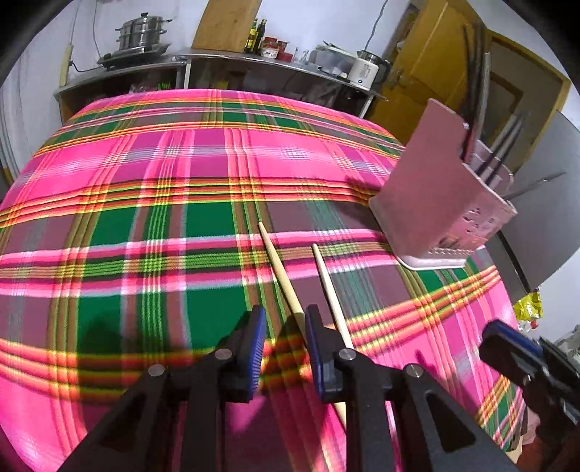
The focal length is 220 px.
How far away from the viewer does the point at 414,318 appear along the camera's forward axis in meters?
0.16

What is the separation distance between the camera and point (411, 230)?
0.602 feet

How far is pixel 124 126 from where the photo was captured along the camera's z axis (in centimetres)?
20.7

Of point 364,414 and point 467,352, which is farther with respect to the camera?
point 467,352

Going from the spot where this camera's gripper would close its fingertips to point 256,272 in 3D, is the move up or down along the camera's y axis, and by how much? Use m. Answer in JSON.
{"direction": "up", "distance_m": 0.022}

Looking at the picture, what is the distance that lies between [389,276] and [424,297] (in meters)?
0.04

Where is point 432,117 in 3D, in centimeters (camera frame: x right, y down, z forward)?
(12.8, -12.1, 13.9)

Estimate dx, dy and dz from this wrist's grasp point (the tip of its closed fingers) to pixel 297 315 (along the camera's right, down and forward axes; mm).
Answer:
(6, 4, 6)

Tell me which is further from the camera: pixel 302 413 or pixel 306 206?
pixel 306 206

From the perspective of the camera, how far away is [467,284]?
0.699ft

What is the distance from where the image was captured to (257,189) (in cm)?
19.4

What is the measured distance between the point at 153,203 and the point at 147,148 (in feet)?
0.31

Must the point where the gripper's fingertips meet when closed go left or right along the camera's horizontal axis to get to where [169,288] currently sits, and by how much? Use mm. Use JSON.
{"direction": "left", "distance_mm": 72}

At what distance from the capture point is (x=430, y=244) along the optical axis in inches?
6.81

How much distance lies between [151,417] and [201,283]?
94mm

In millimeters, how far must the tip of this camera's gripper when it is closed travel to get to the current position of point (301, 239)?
64

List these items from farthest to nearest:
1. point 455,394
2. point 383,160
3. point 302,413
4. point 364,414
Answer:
point 383,160 → point 455,394 → point 302,413 → point 364,414

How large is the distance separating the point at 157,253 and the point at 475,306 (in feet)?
1.09

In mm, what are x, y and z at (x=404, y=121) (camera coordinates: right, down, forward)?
(861, -981, 1264)

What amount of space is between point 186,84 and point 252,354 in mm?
1168

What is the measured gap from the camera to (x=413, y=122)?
1286 mm

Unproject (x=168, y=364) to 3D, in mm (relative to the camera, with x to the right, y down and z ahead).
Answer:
(-65, 60, 98)

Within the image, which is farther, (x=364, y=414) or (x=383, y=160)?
(x=383, y=160)

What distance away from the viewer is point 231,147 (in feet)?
0.73

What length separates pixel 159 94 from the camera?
0.988 feet

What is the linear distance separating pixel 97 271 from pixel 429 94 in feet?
6.29

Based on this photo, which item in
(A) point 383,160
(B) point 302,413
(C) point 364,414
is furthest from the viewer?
(A) point 383,160
